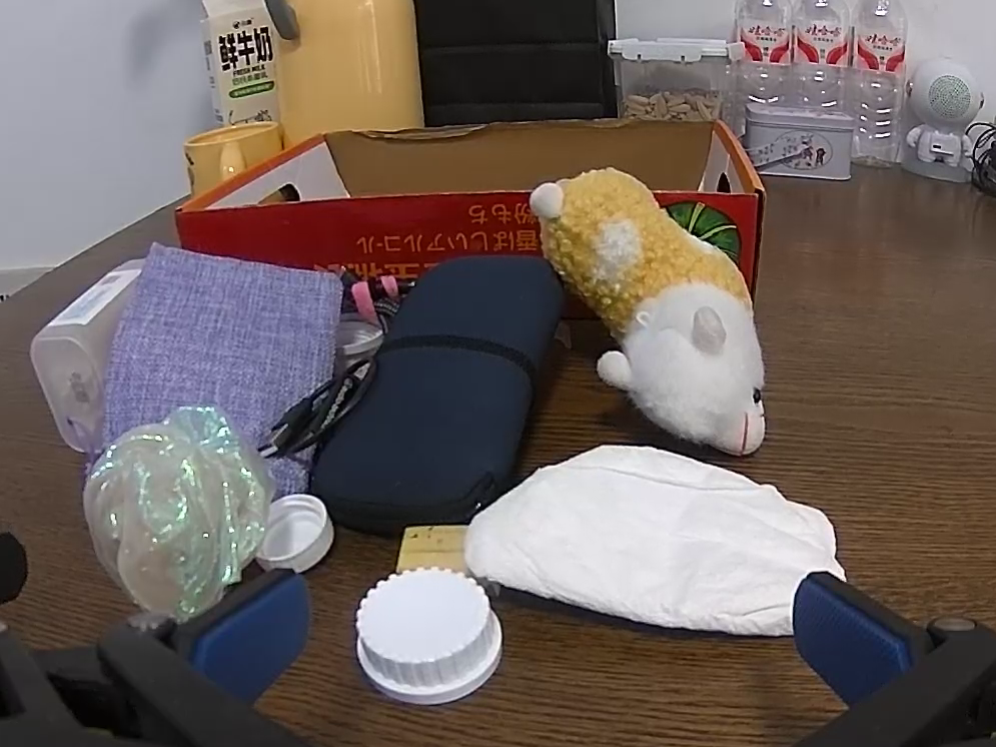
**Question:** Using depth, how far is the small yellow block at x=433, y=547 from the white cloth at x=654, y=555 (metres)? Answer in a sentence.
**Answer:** The distance from the small yellow block at x=433, y=547 to the white cloth at x=654, y=555 is 0.067 m.

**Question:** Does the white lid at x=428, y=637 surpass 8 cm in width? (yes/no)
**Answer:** no

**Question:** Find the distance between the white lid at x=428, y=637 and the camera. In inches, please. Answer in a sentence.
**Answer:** Measured from the camera, the white lid at x=428, y=637 is 7.5 in away.

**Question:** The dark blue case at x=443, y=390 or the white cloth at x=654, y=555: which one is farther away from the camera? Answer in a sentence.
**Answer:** Of the dark blue case at x=443, y=390 and the white cloth at x=654, y=555, the one with the larger depth is the dark blue case.

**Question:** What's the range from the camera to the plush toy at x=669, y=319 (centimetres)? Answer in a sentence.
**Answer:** The plush toy at x=669, y=319 sits 27.1 cm from the camera.

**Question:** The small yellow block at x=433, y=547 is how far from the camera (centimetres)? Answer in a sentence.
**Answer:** The small yellow block at x=433, y=547 lies at roughly 22.6 cm from the camera.

